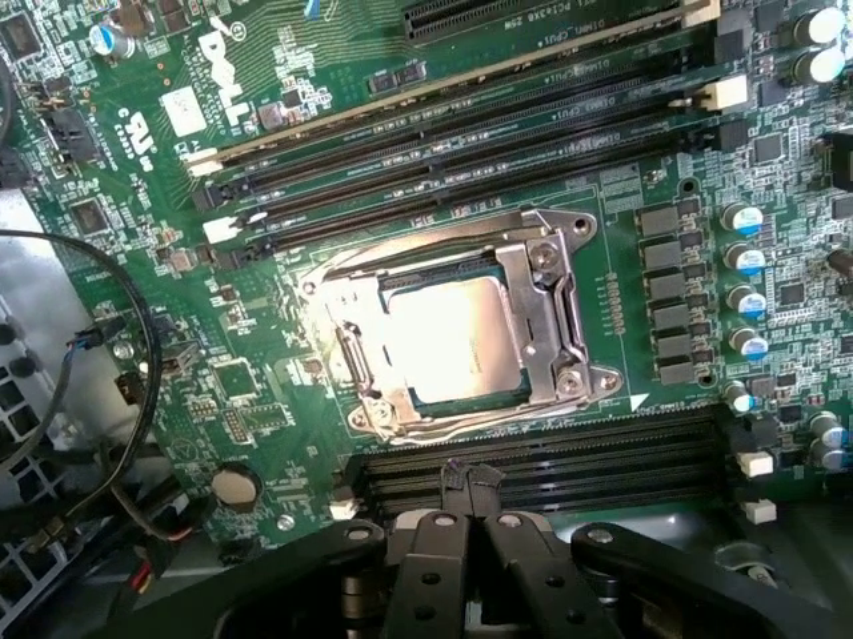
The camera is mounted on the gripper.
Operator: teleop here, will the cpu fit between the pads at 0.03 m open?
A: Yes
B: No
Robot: B
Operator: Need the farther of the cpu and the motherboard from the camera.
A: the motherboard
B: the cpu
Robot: A
